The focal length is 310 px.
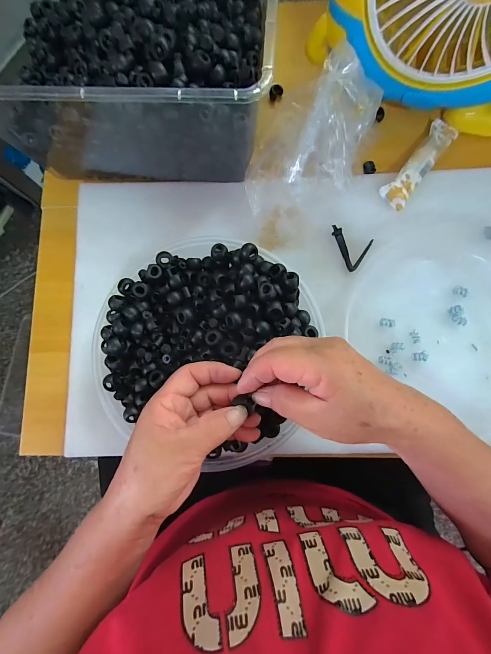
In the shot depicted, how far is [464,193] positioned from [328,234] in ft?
0.547

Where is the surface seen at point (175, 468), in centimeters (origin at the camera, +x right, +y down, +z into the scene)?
(-4.6, 9.2, 20.0)

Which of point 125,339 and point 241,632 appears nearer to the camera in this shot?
point 241,632

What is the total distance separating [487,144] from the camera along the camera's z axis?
15.28 inches

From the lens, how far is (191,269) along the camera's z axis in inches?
13.02

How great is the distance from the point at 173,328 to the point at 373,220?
0.259 meters

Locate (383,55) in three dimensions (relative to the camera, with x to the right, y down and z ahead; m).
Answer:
(0.145, -0.286, 0.324)

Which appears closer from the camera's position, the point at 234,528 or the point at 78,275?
the point at 234,528

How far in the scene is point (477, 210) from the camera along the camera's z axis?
356 mm

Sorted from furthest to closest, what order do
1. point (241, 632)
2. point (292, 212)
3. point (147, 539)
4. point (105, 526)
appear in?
point (292, 212)
point (147, 539)
point (105, 526)
point (241, 632)

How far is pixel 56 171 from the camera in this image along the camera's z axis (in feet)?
1.293

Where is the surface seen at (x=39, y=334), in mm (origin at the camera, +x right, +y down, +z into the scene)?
(-255, 10, 382)

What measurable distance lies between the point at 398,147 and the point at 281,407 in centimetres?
37.5

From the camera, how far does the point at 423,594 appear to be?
0.189 m

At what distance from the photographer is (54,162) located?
384mm

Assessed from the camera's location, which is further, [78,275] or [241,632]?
[78,275]

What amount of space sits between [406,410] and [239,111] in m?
0.290

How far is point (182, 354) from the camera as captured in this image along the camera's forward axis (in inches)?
11.98

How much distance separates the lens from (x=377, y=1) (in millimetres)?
295

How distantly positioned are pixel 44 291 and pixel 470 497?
1.558ft

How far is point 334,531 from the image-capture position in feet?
0.750

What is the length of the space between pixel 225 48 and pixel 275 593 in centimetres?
44.9

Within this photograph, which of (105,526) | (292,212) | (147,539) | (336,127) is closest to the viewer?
(105,526)
